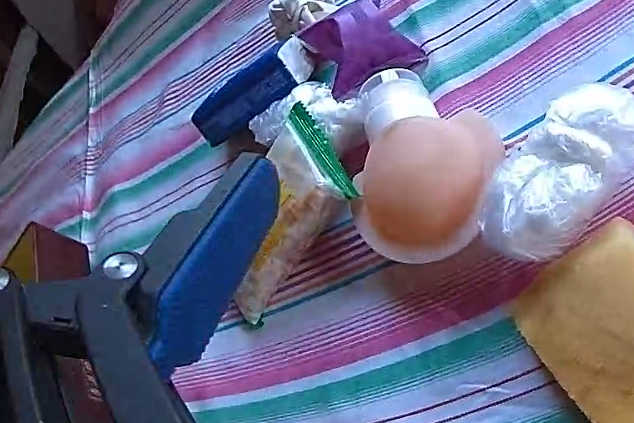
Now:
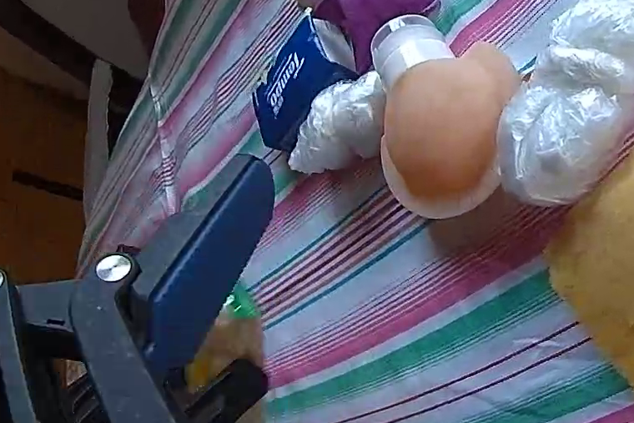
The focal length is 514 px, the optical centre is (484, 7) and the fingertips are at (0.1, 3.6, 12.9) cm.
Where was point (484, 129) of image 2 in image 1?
[468, 187]
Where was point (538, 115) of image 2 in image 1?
[530, 179]
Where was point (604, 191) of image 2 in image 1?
[577, 255]
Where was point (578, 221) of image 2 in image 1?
[551, 278]
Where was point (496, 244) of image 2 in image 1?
[453, 294]
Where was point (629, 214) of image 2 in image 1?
[601, 275]
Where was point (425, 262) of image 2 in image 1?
[374, 303]
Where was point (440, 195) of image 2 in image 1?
[414, 241]
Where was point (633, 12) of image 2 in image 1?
[627, 106]
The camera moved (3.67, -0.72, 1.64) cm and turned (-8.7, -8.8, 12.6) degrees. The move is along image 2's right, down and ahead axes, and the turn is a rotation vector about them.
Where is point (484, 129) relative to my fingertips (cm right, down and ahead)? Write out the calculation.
In image 1: (468, 187)
Lens distortion: small
Corrected for the turn = (468, 187) rotated by (8.7, 8.8, -12.6) degrees = (576, 96)
Disparity in x = 576 - 484 = 92 px
Pixels from centre = 576 - 484 = 92 px
Depth = (focal length * move right - pixels from centre * move ahead) / disparity = (514 * 3.67 - 92 * 1.64) / 92 = (1886.38 - 150.88) / 92 = 1735.5 / 92 = 18.9 cm
Right of the camera = (x - centre x) * depth / focal length = (484 - 484) * 18.9 / 514 = 0.0 cm
Down from the camera = (y - centre y) * depth / focal length = (129 - 7) * 18.9 / 514 = 4.5 cm
Offset = (right, down, depth) - fingertips = (0.0, 4.5, 18.9) - (0.1, 3.6, 12.9) = (-0.1, 0.9, 6.0) cm
Between the fingers? no
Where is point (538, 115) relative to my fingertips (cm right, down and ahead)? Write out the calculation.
In image 1: (530, 179)
Lens distortion: small
Corrected for the turn = (530, 179) rotated by (8.7, 8.8, -12.6) degrees = (636, 78)
Disparity in x = 636 - 538 = 98 px
Pixels from centre = 636 - 484 = 152 px
Depth = (focal length * move right - pixels from centre * move ahead) / disparity = (514 * 3.67 - 152 * 1.64) / 98 = (1886.38 - 249.28) / 98 = 1637.1 / 98 = 16.7 cm
Right of the camera = (x - centre x) * depth / focal length = (538 - 484) * 16.7 / 514 = 1.8 cm
Down from the camera = (y - centre y) * depth / focal length = (115 - 7) * 16.7 / 514 = 3.5 cm
Offset = (right, down, depth) - fingertips = (1.8, 3.5, 16.7) - (0.1, 3.6, 12.9) = (1.7, -0.1, 3.8) cm
Between the fingers? no
